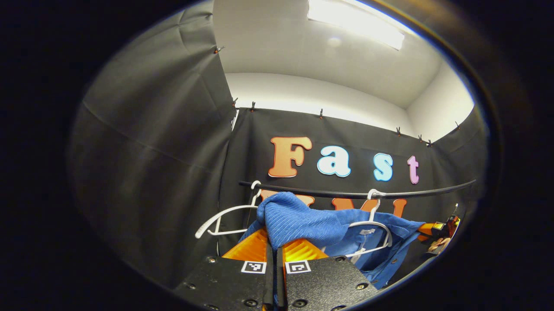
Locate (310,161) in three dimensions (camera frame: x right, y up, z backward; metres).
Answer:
(0.232, -0.030, -0.904)

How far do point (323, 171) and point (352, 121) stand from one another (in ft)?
2.033

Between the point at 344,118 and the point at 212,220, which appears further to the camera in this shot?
the point at 344,118

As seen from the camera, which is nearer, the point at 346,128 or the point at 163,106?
the point at 163,106

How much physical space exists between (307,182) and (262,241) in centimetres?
76.9

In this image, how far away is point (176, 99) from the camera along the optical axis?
37.4cm

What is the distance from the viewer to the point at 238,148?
1.006 metres

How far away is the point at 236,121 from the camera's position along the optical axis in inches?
44.37

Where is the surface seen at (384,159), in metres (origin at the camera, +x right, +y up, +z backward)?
(0.838, -0.020, -0.832)

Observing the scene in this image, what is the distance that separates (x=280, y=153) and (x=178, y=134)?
65.7 centimetres

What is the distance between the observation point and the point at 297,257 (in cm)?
7.7

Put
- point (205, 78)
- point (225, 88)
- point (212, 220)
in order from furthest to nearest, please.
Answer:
point (225, 88) → point (205, 78) → point (212, 220)

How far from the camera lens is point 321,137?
98.3 cm

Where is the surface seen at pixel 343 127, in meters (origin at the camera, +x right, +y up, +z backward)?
(0.550, 0.275, -1.009)

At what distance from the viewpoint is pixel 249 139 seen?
1.042 metres

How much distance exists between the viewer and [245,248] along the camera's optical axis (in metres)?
0.085

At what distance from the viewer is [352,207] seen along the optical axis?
727 millimetres

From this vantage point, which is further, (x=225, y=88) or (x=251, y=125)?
(x=251, y=125)

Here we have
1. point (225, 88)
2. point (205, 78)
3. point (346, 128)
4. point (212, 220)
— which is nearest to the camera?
point (212, 220)

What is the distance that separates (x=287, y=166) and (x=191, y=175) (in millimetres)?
583

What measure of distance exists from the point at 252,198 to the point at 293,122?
0.829 meters

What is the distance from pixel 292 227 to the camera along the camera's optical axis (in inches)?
4.59

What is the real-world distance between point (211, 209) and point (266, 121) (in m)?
0.859
